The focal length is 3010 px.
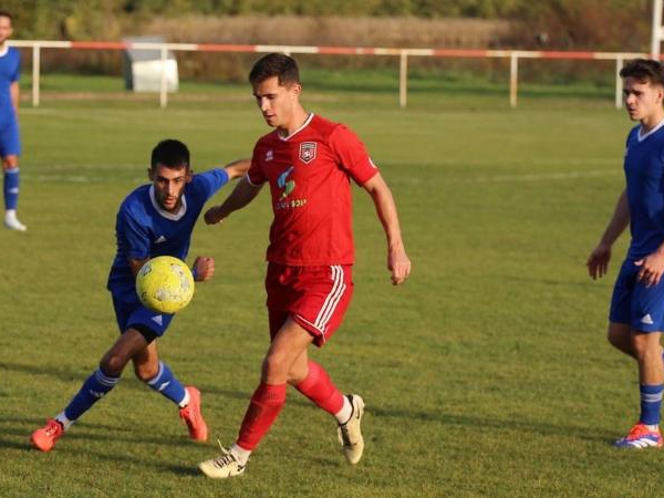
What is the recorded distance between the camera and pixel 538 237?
3198 centimetres

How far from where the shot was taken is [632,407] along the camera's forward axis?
55.9ft

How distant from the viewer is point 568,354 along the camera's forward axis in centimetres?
2002

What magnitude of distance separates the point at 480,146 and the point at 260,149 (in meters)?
41.9

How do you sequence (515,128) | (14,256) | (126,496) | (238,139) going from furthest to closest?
(515,128) → (238,139) → (14,256) → (126,496)

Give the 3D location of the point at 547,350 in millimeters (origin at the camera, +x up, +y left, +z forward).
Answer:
(-681, -1448, 20267)

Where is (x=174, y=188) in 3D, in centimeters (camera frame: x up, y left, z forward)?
(28, 72, 1377)

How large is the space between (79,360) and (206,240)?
1183cm

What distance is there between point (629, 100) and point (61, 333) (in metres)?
6.98

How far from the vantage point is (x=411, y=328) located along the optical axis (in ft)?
71.2

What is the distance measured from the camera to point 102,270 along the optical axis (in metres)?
26.5

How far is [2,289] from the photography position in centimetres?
2418

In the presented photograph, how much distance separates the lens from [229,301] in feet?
77.9

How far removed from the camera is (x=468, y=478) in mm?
13851

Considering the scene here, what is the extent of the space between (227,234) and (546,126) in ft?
119

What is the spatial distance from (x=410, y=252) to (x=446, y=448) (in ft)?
47.6

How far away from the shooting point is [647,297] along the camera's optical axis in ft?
48.9

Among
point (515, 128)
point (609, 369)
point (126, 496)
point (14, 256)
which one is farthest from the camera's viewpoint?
point (515, 128)

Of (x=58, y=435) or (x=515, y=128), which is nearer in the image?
(x=58, y=435)

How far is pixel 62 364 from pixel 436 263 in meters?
9.76

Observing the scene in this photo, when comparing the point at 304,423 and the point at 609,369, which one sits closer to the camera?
the point at 304,423

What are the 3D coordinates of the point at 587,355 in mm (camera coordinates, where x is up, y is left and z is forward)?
(-710, -1695, 20020)

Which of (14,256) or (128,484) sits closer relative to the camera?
(128,484)
